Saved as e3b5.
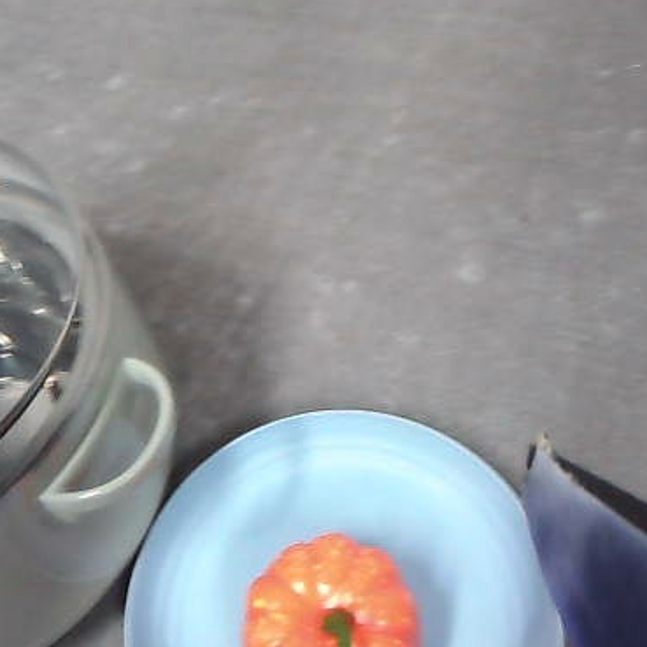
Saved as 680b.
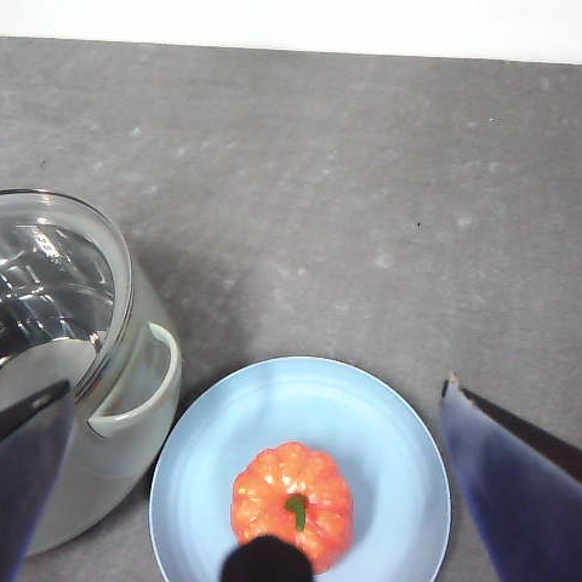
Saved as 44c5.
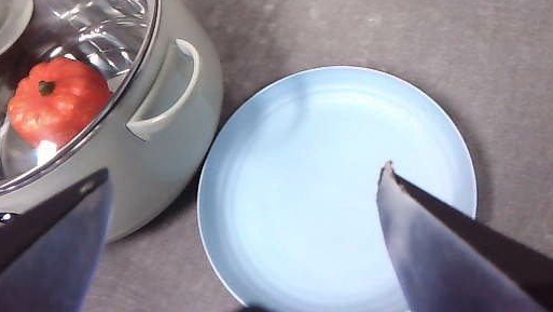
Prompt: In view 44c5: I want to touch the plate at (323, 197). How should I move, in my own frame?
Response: right: 6.0 cm, down: 13.8 cm, forward: 19.7 cm

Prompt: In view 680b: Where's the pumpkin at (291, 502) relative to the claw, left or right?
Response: right

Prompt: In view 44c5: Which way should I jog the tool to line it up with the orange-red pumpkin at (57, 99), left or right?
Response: left

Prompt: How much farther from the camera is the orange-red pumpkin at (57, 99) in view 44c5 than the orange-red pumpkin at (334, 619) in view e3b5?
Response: 4.9 cm

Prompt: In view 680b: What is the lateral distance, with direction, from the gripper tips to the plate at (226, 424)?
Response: left: 2.4 cm

